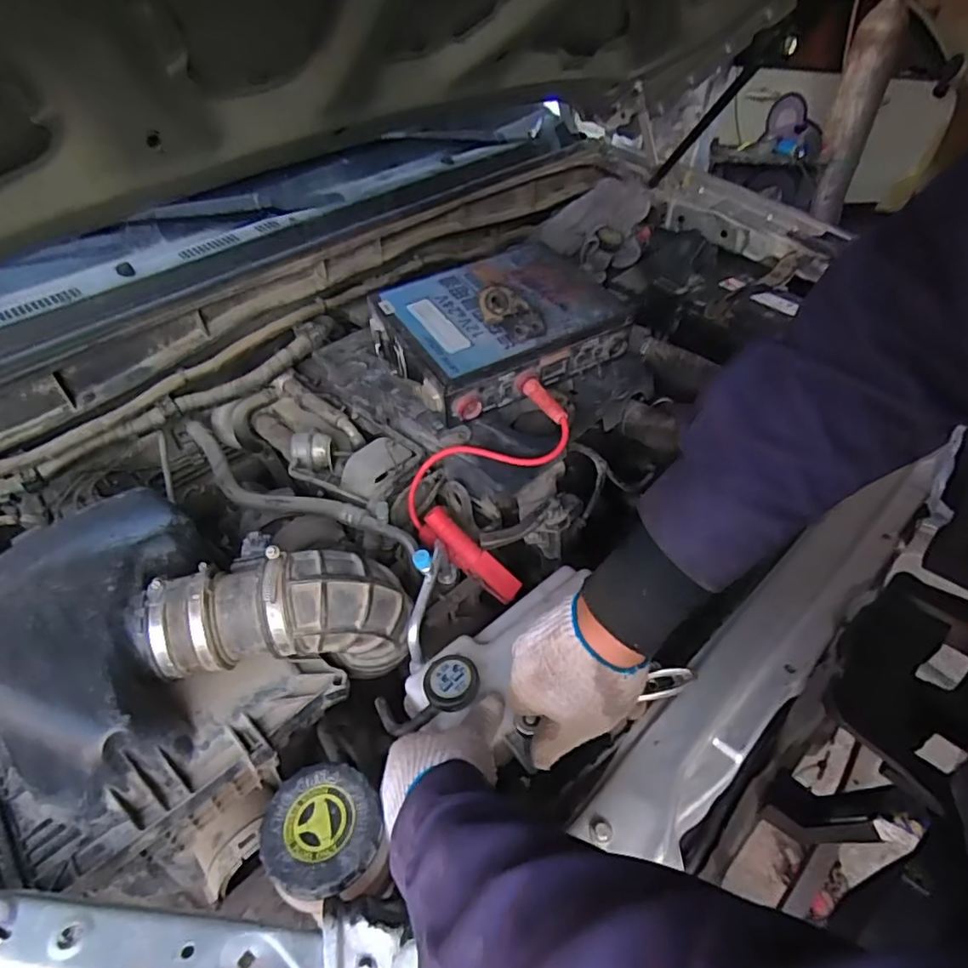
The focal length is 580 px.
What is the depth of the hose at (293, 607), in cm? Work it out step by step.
Edge pixels: (143, 614), (410, 614)
True size ≈ 25.1 cm
Apparent size = 410 - 143 = 267 px
Depth = focal length · true size / apparent size = 580 · 25.1 / 267 = 54.5 cm
